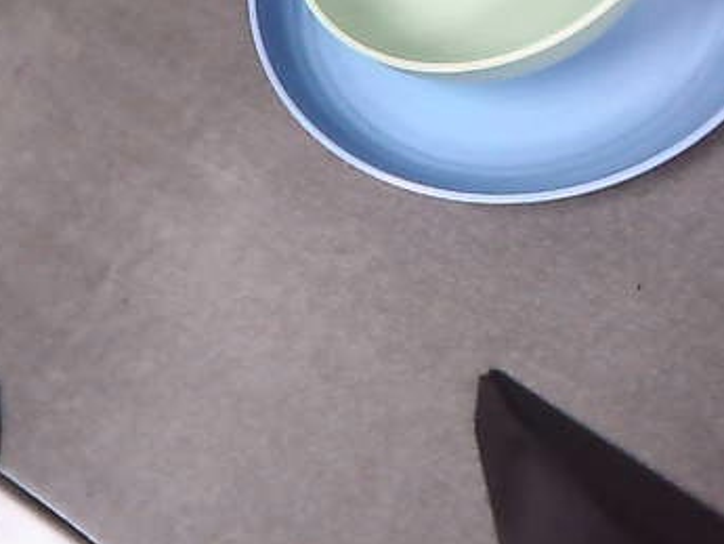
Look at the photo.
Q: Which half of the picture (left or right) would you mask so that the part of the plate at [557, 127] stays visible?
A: left
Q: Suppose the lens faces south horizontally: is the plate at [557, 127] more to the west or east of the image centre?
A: west
